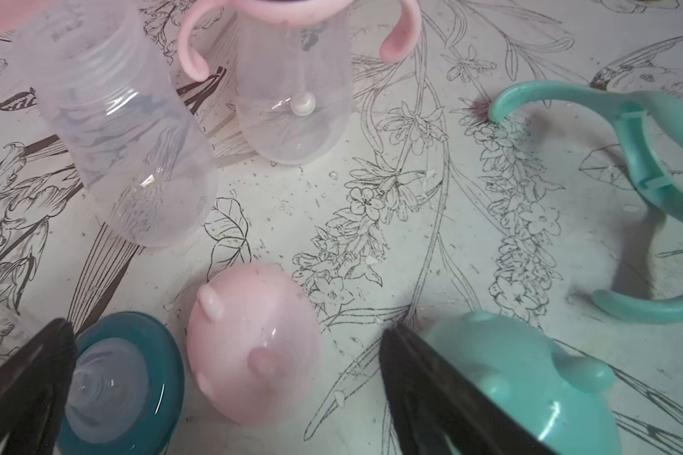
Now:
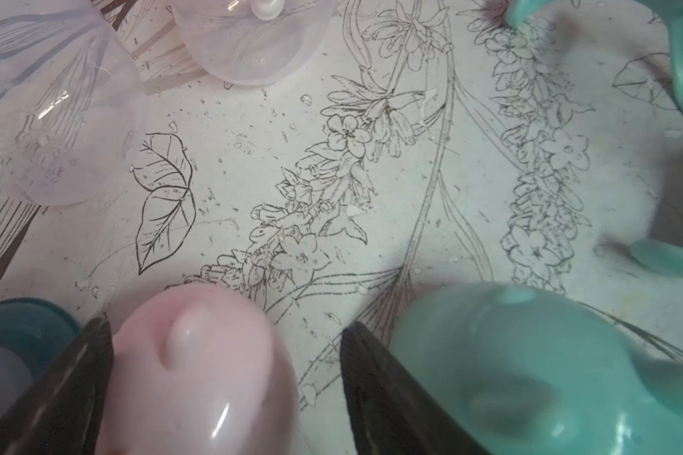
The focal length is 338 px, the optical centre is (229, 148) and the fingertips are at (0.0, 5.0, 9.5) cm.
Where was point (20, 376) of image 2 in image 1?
[138, 356]
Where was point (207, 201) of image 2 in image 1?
[259, 249]
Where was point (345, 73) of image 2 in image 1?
[362, 155]
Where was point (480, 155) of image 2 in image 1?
[471, 221]
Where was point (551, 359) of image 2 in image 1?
[498, 353]
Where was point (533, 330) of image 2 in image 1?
[490, 337]
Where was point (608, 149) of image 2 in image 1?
[576, 219]
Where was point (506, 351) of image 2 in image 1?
[470, 350]
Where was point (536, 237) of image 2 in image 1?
[517, 286]
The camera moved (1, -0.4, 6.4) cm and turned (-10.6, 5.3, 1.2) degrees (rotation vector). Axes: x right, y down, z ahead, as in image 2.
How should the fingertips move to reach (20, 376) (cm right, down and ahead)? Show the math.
Same point in image 1: (138, 356)
Lens distortion: small
Without the rotation = (138, 356) rotated by (10.6, -5.3, -1.2) degrees = (117, 284)
Disparity in x = 117 - 20 = 97 px
Pixels from centre = 117 - 229 = -112 px
Depth = (focal length * move right - pixels from centre * move ahead) / disparity = (338 * 1 - (-112) * 6.4) / 97 = (338 - (-716.8)) / 97 = 1054.8 / 97 = 10.9 cm
Right of the camera ≈ -6.7 cm
Down from the camera ≈ 6.9 cm
Offset = (right, down, depth) - fingertips = (-6.7, 6.9, 10.9) - (0.0, 5.0, 9.5) = (-6.7, 1.9, 1.4) cm
Would closing now pinch that exact spot? no
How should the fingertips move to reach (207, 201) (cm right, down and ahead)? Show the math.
Same point in image 1: (259, 249)
Lens distortion: small
Without the rotation = (259, 249) rotated by (10.6, -5.3, -1.2) degrees = (228, 183)
Disparity in x = 228 - 207 = 21 px
Pixels from centre = 228 - 229 = -1 px
Depth = (focal length * move right - pixels from centre * move ahead) / disparity = (338 * 1 - (-1) * 6.4) / 21 = (338 - (-6.4)) / 21 = 344.4 / 21 = 16.4 cm
Right of the camera ≈ -1.1 cm
Down from the camera ≈ 2.4 cm
Offset = (right, down, depth) - fingertips = (-1.1, 2.4, 16.4) - (0.0, 5.0, 9.5) = (-1.1, -2.6, 6.9) cm
Would closing now pinch that exact spot? no
